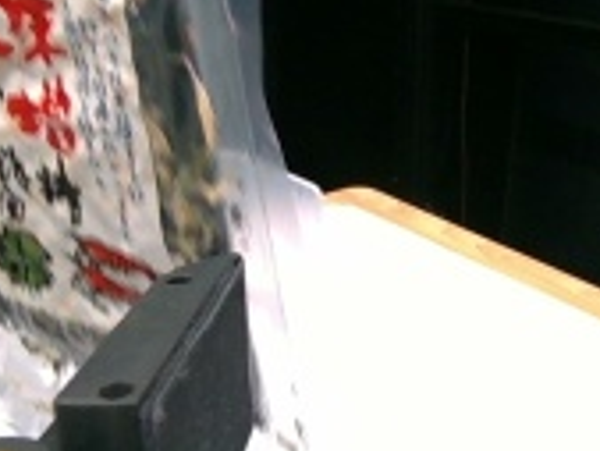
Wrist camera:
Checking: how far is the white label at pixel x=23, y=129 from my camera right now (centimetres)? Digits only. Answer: 25.3
